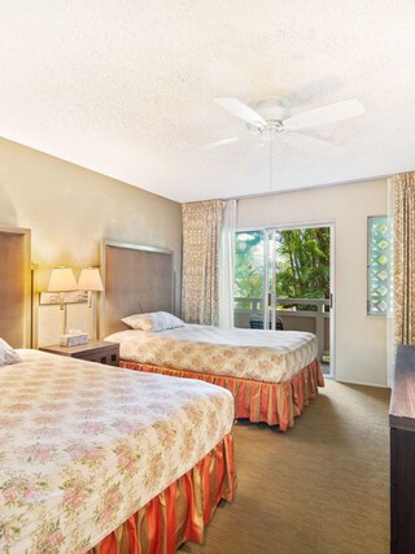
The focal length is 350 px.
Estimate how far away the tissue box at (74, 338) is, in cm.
343.6
